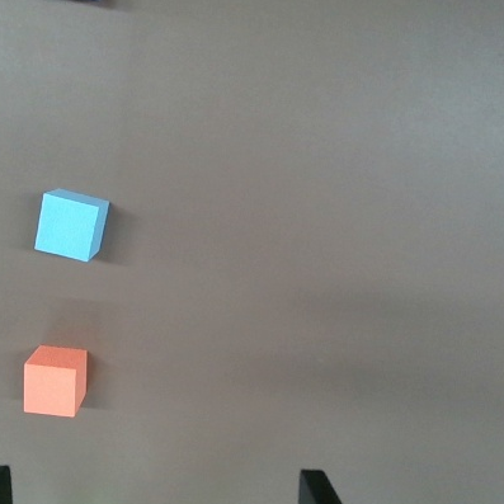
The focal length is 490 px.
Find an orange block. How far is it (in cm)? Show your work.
Location: (55, 375)
Edge pixels: (51, 415), (58, 348)
Size in the image = √((58 − 51)² + (415 − 348)²) = 67 px
Real size ≈ 8.1 cm
Distance from the camera = focal length × real size / size in the image = 490 × 8.1 / 67 = 59.2 cm
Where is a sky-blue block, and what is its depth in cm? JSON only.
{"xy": [71, 217], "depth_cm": 50.9}
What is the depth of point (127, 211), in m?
0.567
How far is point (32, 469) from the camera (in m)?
0.676
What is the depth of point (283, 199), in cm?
56.1
